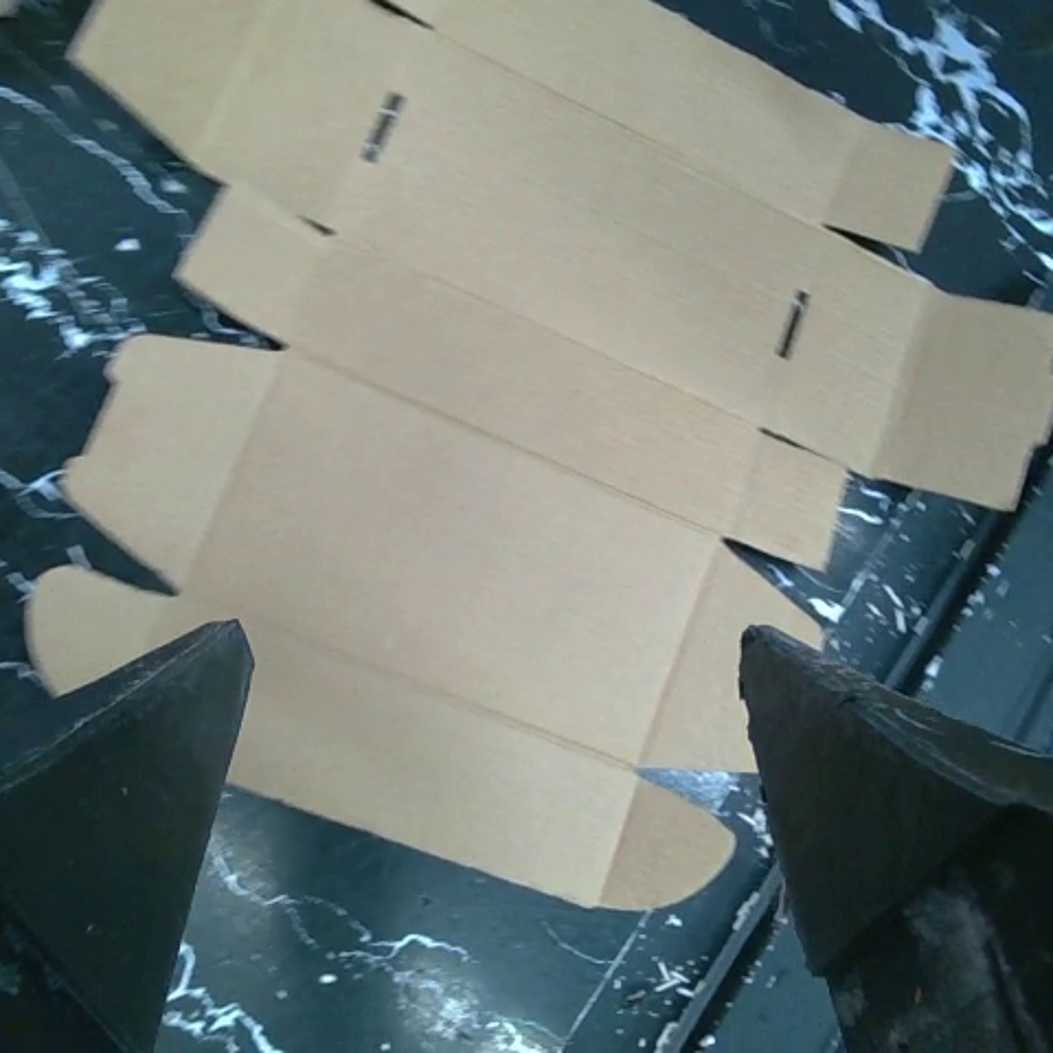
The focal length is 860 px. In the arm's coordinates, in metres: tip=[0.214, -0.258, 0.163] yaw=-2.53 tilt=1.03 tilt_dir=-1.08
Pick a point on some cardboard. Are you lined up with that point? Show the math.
Cardboard: at (488, 635)
Going straight down, the gripper lands at: (407, 653)
Error right in the image ≈ 0.028 m
Error up in the image ≈ 0.006 m
Image right, in the arm's axes = (cos(yaw), sin(yaw)) = (cos(-2.53), sin(-2.53)) = (-0.819, -0.574)
Image up, in the arm's axes = (-sin(yaw), cos(yaw)) = (0.574, -0.819)
Move = error right · image right + error up · image up = 0.028 · (-0.819, -0.574) + 0.006 · (0.574, -0.819) = (-0.019, -0.021) m
Goal = tip + move = (0.214, -0.258) + (-0.019, -0.021) = (0.195, -0.279) m
Distance to move = √((-0.019)² + (-0.021)²) = 0.028 m
Lined up (within 0.02 m)? 0.028 ≥ 0.02, so no
